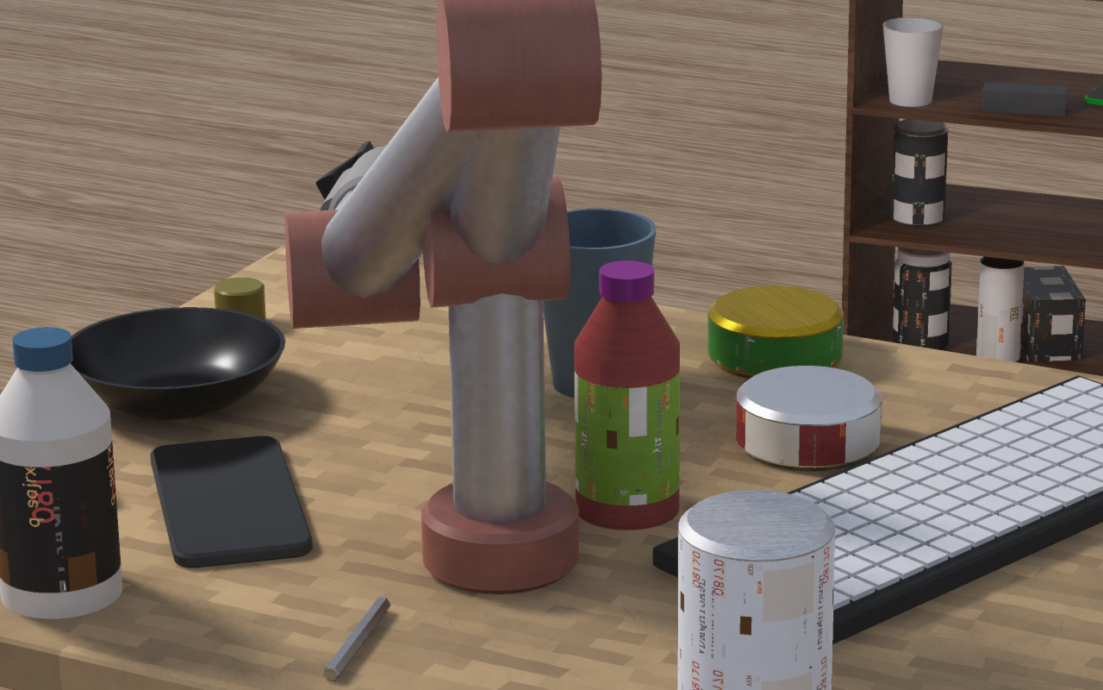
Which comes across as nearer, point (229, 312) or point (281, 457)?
point (281, 457)

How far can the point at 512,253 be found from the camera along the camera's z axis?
1541 millimetres

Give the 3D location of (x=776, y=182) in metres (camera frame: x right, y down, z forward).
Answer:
(0.367, -0.264, 4.934)

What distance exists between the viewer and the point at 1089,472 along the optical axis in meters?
1.710

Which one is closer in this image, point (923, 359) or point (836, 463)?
point (836, 463)

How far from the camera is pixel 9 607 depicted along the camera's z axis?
159.8 centimetres

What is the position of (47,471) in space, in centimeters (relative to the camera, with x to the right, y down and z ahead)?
(-25.9, 6.5, 155.8)

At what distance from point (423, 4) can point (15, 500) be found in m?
4.489

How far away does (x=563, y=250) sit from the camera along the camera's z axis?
5.089 ft

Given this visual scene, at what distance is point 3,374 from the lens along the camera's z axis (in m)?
4.191

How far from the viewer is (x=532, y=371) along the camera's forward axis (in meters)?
1.587

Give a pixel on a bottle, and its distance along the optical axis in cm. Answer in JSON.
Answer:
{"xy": [55, 486], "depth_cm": 156.1}

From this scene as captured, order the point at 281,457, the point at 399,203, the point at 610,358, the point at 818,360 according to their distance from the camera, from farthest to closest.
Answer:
the point at 818,360 → the point at 281,457 → the point at 610,358 → the point at 399,203

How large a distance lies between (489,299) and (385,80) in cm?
397.6

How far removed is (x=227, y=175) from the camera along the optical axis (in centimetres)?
500.1

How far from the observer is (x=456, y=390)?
1.595 m

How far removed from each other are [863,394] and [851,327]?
6.538 ft

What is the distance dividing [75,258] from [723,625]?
332.7cm
